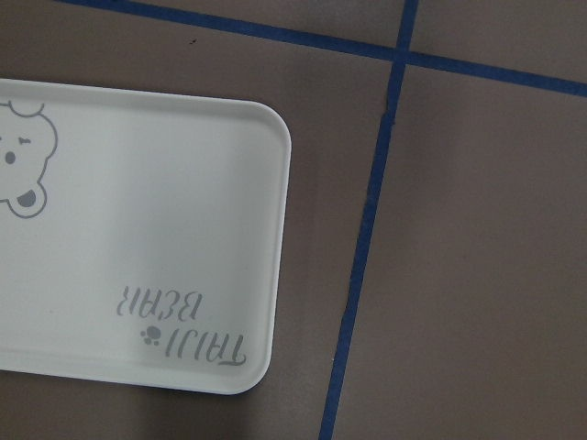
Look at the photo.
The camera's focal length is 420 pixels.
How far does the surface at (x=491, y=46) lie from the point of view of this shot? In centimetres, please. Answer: 32.4
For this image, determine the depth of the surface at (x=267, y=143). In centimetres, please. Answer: 32.8
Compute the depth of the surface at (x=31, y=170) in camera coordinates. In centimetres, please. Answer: 33.2
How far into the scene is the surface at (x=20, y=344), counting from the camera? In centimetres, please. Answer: 33.8
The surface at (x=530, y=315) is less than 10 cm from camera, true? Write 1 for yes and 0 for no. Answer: 0
